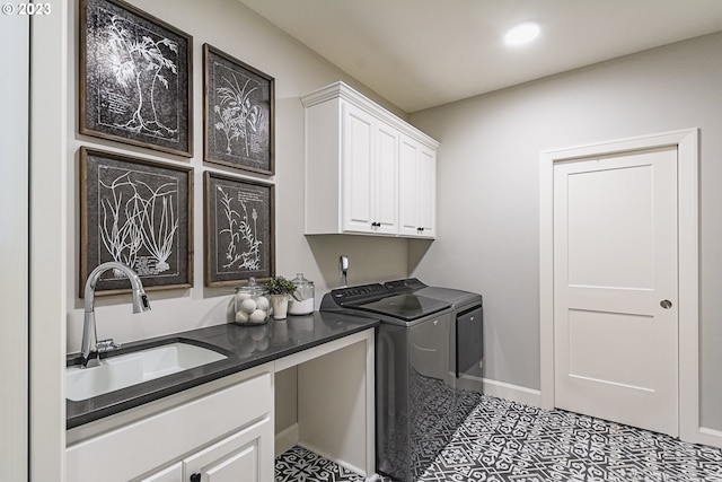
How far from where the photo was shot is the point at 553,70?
9.29 ft

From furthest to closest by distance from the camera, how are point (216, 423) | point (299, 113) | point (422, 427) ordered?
point (299, 113)
point (422, 427)
point (216, 423)

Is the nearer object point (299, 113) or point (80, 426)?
point (80, 426)

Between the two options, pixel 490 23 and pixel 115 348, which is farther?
pixel 490 23

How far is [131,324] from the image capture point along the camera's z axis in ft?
5.25

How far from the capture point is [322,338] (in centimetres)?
171

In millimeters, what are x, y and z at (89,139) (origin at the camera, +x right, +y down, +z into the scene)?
(-1076, -403, 1487)

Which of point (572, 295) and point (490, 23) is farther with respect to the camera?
point (572, 295)

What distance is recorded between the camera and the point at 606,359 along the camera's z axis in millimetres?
2727

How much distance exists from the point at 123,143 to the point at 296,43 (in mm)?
1372

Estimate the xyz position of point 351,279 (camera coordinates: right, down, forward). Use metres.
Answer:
(-0.07, 0.30, 2.92)

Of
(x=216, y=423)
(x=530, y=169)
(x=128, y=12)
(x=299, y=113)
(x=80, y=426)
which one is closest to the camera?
(x=80, y=426)

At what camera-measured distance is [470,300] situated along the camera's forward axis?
9.72ft

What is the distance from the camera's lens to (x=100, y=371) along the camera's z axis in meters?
1.38

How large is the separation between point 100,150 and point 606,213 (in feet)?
10.0

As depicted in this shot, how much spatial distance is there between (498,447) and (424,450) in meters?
0.56

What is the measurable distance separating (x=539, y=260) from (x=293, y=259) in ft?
6.25

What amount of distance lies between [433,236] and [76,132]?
2675 millimetres

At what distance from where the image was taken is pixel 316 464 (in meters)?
2.15

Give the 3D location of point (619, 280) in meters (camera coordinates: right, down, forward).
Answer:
(1.84, 0.28, 2.67)

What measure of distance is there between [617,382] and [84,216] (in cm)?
334

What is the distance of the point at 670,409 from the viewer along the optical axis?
2.49m

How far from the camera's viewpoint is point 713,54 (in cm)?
235
